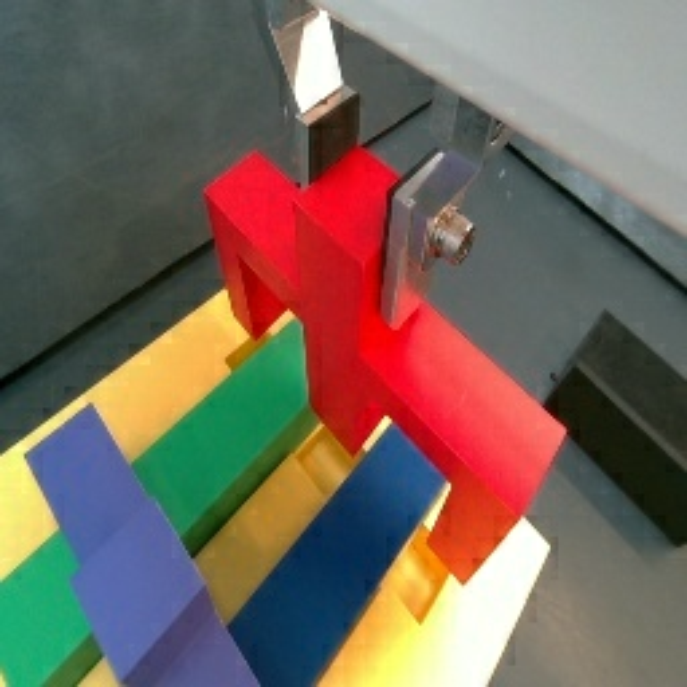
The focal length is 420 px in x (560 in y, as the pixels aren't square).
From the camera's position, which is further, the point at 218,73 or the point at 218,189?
the point at 218,73

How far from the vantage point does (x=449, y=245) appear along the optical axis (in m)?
0.111

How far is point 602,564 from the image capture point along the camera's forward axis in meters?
0.294

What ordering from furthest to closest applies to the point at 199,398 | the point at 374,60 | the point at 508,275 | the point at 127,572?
the point at 374,60 → the point at 508,275 → the point at 199,398 → the point at 127,572

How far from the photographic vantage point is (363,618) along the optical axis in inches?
8.10

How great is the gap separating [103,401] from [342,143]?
180mm

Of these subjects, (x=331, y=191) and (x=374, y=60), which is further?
(x=374, y=60)

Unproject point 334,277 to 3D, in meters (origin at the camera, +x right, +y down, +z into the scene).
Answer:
(0.000, -0.017, 0.137)

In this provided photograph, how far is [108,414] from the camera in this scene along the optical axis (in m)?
0.234

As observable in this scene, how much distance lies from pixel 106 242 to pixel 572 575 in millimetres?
383

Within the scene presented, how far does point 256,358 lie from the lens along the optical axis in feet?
0.759

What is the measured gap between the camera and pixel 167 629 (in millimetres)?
129

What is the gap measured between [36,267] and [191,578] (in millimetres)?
245

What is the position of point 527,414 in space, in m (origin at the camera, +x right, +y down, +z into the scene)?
(0.064, 0.017, 0.139)

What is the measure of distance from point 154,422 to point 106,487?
6.3 centimetres

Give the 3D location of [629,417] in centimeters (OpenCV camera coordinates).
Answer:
(21.0, 3.8, 29.7)

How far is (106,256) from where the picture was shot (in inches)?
12.49

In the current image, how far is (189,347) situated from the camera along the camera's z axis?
0.857 feet

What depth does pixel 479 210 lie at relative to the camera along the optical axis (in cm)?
46.0

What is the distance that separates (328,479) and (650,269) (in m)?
0.424

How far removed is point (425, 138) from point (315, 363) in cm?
40.2

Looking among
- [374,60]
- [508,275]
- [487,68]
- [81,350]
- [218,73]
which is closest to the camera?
[487,68]

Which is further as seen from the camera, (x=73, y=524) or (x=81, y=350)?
(x=81, y=350)
